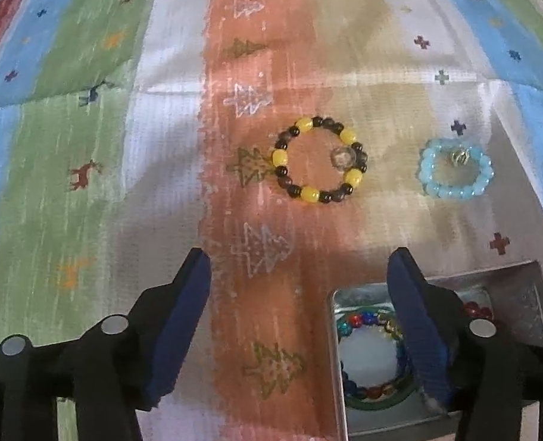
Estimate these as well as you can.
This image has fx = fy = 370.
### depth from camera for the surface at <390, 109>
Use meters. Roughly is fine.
Approximately 0.31m.

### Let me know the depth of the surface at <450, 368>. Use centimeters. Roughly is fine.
Depth: 7cm.

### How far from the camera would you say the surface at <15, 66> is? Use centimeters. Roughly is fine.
That's 32cm.

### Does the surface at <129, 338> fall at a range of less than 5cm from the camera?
Nope

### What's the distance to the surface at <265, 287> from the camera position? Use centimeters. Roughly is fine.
The surface at <265, 287> sits about 24cm away.

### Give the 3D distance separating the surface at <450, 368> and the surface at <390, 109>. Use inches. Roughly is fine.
Estimated: 11in.

